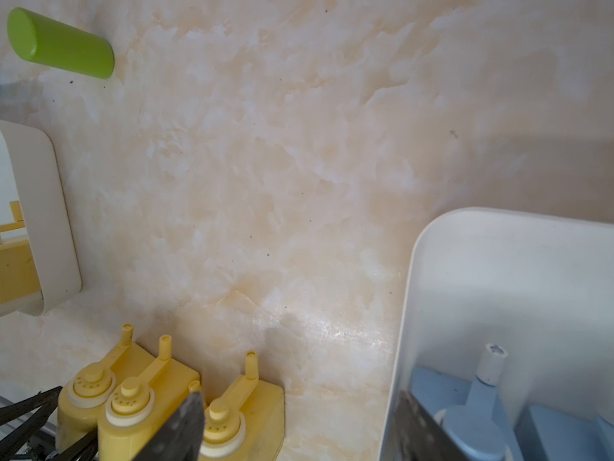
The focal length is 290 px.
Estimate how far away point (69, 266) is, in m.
0.31
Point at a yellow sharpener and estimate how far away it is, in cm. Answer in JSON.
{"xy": [82, 397], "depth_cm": 24.4}
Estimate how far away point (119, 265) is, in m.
0.30
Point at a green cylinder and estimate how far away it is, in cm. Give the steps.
Pixel: (45, 42)
Endpoints: (52, 66), (67, 25)
Apparent span = √((67 − 52)² + (66 − 25)²) = 44 px
Actual span ≈ 3.0 cm
Distance = focal length × actual span ÷ apparent span = 290 × 3.0 ÷ 44 = 19.8 cm
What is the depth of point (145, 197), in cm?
26.3
